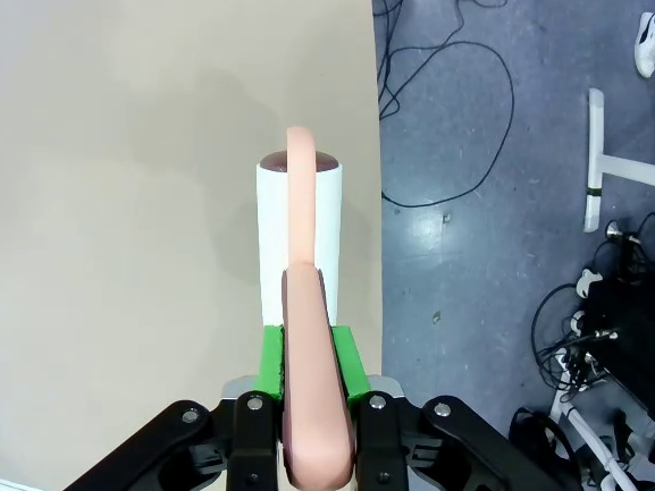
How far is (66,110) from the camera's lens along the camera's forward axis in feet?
0.850

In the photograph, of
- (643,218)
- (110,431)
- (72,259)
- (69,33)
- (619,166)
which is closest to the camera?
(69,33)

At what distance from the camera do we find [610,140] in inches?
43.55

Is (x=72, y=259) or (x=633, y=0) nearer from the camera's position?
(x=72, y=259)

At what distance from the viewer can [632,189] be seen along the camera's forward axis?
1.160 meters

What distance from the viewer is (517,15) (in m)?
0.987

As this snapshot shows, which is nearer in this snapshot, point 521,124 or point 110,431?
point 110,431

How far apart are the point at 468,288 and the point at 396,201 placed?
36.1 cm

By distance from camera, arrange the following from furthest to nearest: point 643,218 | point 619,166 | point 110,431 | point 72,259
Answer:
1. point 643,218
2. point 619,166
3. point 110,431
4. point 72,259

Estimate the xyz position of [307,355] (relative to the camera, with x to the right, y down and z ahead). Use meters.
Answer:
(-0.007, 0.036, 0.131)

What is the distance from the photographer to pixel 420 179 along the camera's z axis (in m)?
1.105

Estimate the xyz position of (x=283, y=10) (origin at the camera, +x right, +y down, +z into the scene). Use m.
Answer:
(-0.030, -0.164, 0.254)

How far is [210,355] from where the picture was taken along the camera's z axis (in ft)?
1.062

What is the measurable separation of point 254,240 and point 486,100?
3.260ft

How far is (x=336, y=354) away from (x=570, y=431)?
5.841ft

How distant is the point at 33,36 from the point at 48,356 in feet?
0.936

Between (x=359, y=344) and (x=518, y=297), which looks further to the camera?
(x=518, y=297)

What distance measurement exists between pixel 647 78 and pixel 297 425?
162.8 cm

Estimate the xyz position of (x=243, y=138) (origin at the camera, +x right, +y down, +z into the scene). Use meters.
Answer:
(-0.059, -0.075, 0.278)

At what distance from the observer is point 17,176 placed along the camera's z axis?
0.268m

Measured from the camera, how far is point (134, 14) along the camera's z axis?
244 millimetres

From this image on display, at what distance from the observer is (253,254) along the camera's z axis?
0.302 metres

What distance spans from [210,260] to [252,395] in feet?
0.663
